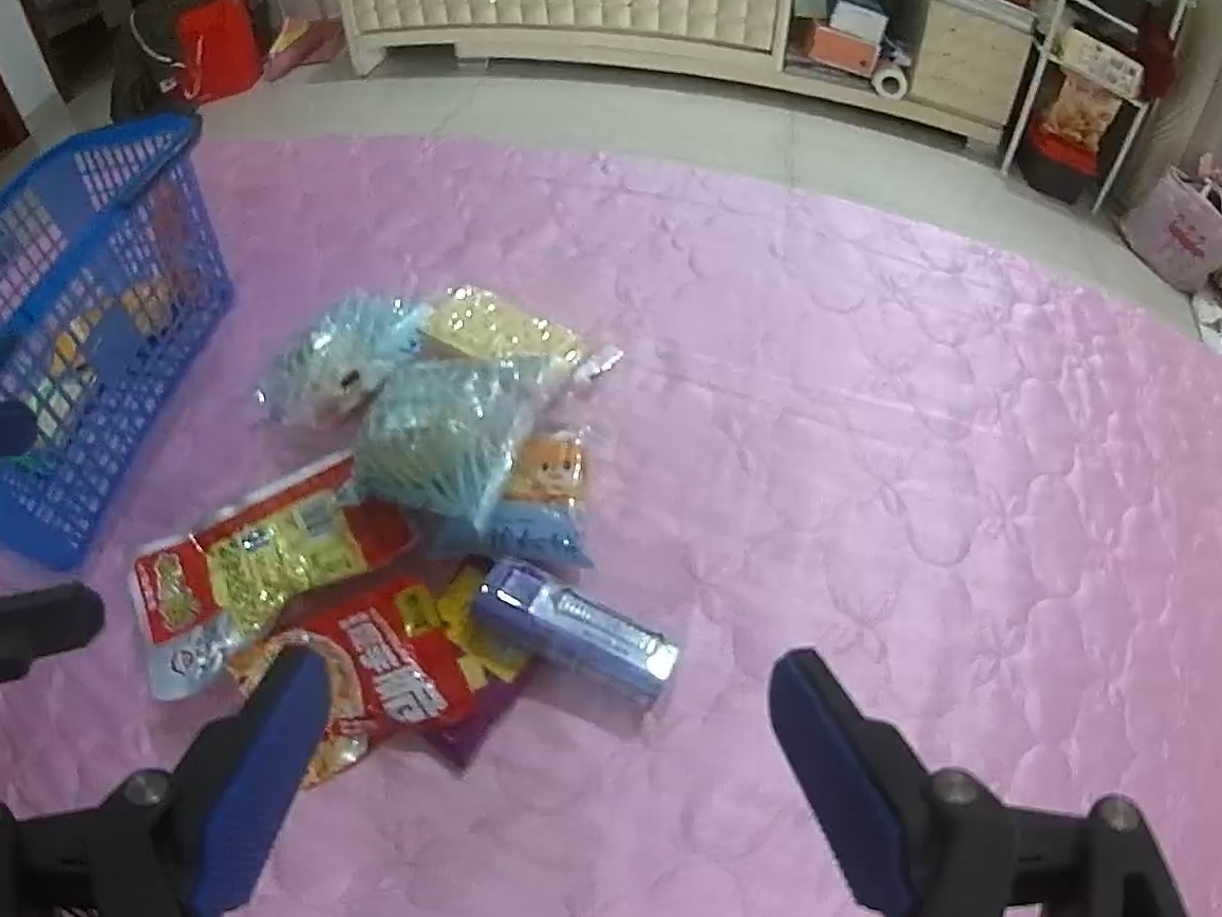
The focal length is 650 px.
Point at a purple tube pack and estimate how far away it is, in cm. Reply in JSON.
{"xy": [578, 629], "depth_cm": 21.5}
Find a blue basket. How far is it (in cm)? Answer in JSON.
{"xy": [60, 354], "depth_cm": 22.7}
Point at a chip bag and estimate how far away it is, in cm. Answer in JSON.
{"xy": [388, 681], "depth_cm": 21.8}
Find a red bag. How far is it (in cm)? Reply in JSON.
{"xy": [219, 42], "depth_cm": 134.7}
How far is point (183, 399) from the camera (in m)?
0.32
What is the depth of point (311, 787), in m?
0.21
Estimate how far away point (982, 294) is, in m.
0.33
